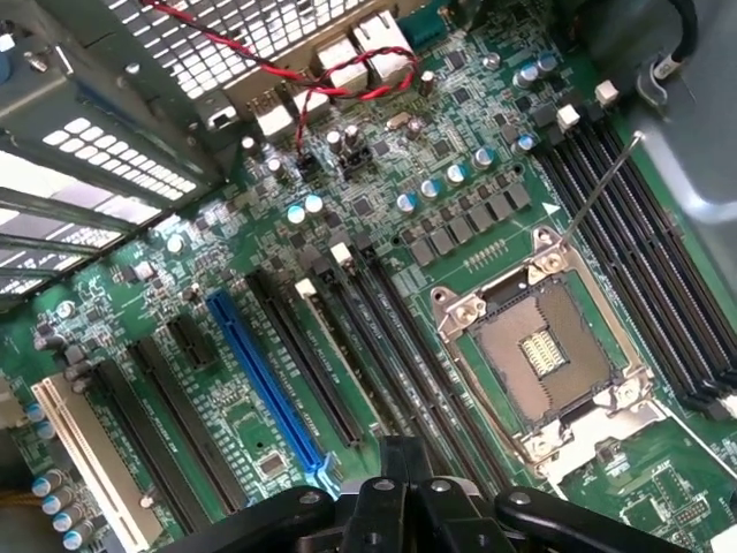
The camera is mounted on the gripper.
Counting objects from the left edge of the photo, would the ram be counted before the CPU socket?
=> yes
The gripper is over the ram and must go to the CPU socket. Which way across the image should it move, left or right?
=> right
